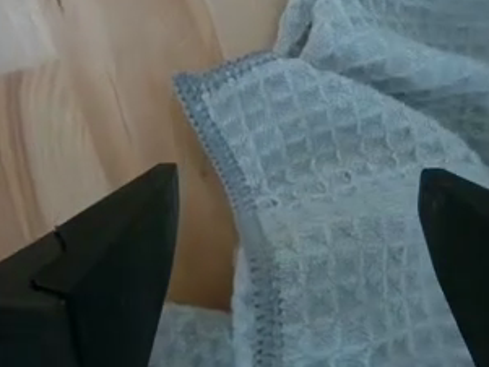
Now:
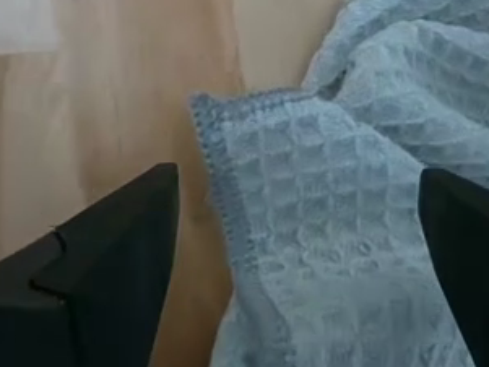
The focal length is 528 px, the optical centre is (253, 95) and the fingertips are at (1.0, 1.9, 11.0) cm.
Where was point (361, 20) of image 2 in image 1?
out of view
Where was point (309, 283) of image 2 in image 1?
[297, 212]
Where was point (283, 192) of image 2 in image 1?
[266, 142]
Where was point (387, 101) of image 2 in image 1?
[346, 47]
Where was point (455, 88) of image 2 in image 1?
[419, 19]
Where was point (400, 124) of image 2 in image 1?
[364, 64]
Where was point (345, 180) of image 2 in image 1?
[318, 122]
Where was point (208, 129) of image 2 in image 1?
[192, 101]
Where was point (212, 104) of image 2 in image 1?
[190, 81]
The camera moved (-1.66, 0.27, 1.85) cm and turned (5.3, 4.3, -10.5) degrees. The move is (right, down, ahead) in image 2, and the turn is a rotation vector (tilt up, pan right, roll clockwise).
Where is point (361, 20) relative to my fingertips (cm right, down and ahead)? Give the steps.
Same point in image 1: out of view, so can't triangulate
Depth ≈ 13.9 cm
Right of the camera = (x − centre x) × depth / focal length = (361 − 253) × 13.9 / 528 = 2.8 cm
Down from the camera = (y − centre y) × depth / focal length = (20 − 95) × 13.9 / 528 = -2.0 cm
From the fingertips = (right, down, depth) − fingertips = (2.8, -2.0, 13.9) − (1.0, 1.9, 11.0) = (1.8, -3.9, 2.9) cm
Is that point where the fingertips would close? no
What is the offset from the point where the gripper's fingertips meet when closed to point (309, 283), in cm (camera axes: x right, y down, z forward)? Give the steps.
Same point in image 1: (297, 212)
Lens distortion: small
Without the rotation = (297, 212) rotated by (-5.3, -4.3, 10.5) degrees = (231, 267)
Parallax in x = 231 − 309 = -78 px
Pixels from centre = 231 − 253 = -22 px
Depth = (focal length × move right − pixels from centre × move ahead) / parallax = (528 × (-1.66) − (-22) × 1.85) / (-78) = (-876.48 − (-40.7)) / (-78) = -835.78 / (-78) = 10.7 cm
Right of the camera = (x − centre x) × depth / focal length = (309 − 253) × 10.7 / 528 = 1.1 cm
Down from the camera = (y − centre y) × depth / focal length = (283 − 95) × 10.7 / 528 = 3.8 cm
From the fingertips = (right, down, depth) − fingertips = (1.1, 3.8, 10.7) − (1.0, 1.9, 11.0) = (0.1, 1.9, -0.3) cm
Is that point where the fingertips would close? maybe
